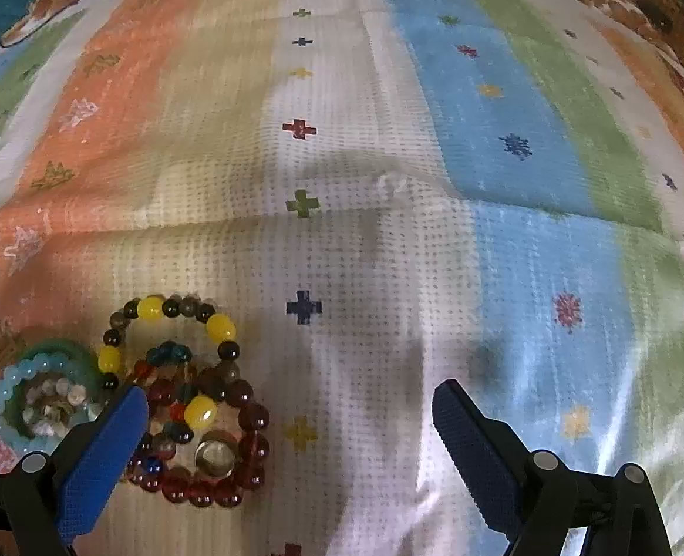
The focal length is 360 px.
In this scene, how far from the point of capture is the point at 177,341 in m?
0.16

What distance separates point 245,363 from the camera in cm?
15.4

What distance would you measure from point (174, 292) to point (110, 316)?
0.132 ft

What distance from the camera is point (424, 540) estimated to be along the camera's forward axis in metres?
0.12

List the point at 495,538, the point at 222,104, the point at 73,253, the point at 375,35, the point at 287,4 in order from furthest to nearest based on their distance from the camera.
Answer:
the point at 287,4 → the point at 375,35 → the point at 222,104 → the point at 73,253 → the point at 495,538

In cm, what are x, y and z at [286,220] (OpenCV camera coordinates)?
(-2.7, -2.9, 17.7)

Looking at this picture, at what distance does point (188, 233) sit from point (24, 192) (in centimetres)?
16.1

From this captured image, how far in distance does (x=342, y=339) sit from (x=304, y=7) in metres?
0.31

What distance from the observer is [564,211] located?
19.2 cm

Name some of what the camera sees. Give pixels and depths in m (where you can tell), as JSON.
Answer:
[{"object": "green bangle", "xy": [61, 351]}, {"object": "striped cloth", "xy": [356, 170], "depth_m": 0.185}, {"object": "dark red bead bracelet", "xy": [233, 452]}, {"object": "yellow-and-brown bead bracelet", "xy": [171, 337]}, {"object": "light blue bead bracelet", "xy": [3, 393]}]

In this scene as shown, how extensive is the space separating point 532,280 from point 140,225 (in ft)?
0.70

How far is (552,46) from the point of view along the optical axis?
282mm

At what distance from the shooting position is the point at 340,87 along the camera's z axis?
22.1cm

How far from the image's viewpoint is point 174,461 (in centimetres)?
13.5

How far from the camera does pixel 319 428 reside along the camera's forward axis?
0.466 ft

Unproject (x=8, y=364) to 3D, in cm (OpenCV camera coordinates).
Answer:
(-19.7, 5.1, 14.2)

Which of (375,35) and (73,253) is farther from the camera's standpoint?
(375,35)

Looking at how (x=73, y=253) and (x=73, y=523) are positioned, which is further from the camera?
(x=73, y=253)
